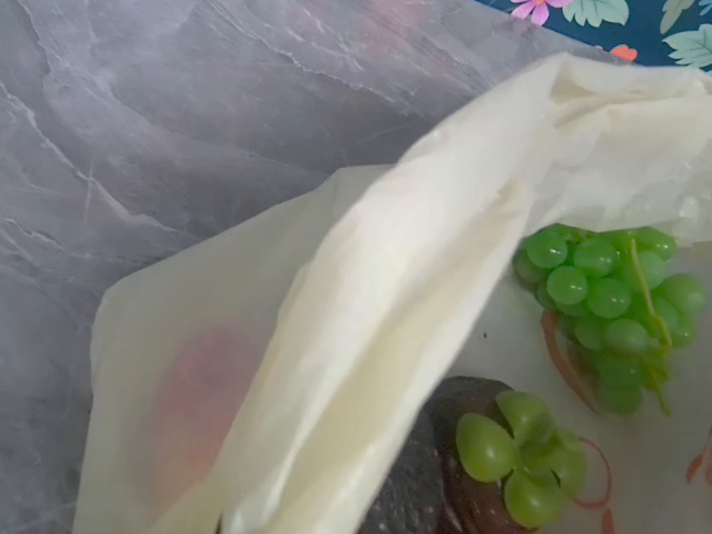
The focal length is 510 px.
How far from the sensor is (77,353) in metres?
0.182

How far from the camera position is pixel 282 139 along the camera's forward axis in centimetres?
28.5

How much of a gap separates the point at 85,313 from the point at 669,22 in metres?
0.616

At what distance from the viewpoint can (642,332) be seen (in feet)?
0.941

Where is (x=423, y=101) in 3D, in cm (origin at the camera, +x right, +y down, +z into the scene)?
(4.4, -11.0, 36.9)

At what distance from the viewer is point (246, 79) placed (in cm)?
29.3

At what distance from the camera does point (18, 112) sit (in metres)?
0.211

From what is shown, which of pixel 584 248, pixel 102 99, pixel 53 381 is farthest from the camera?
pixel 584 248

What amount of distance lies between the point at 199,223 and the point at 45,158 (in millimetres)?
75

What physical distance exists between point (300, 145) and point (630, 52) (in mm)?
462

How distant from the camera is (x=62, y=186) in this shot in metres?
0.207

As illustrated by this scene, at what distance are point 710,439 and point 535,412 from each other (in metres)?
0.130

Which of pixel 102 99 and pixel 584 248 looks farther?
pixel 584 248

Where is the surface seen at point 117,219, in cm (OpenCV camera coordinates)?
(-10.8, -2.0, 21.3)

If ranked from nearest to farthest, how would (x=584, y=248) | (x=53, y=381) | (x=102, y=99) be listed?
(x=53, y=381)
(x=102, y=99)
(x=584, y=248)

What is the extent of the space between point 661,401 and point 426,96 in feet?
0.717

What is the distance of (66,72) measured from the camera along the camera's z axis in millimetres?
233

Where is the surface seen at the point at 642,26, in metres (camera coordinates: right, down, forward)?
(0.281, -0.229, 0.566)

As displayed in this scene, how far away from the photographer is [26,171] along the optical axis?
0.661ft

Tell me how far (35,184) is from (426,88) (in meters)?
0.273

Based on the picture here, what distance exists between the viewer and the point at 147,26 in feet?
0.895

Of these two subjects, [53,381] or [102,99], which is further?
[102,99]
